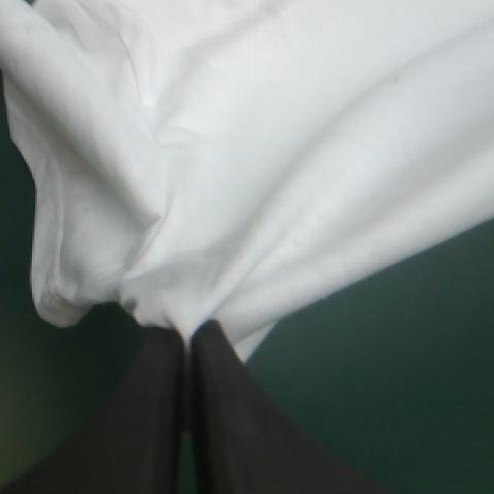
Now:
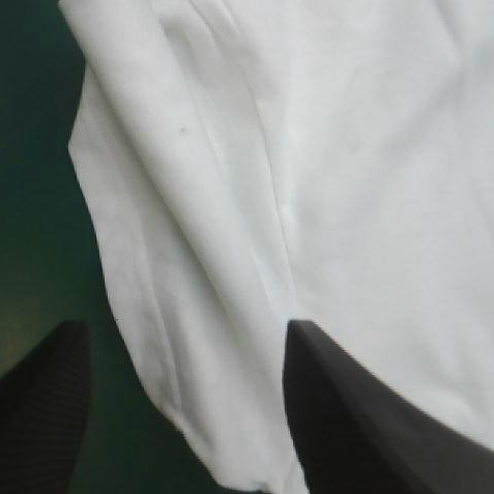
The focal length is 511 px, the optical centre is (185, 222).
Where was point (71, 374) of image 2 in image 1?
on the gripper
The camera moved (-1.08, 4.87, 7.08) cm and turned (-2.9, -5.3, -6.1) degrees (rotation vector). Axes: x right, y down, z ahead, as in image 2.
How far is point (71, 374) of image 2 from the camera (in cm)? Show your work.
In image 1: it moves with the camera, so can't triangulate
Estimated depth ≈ 10.2 cm
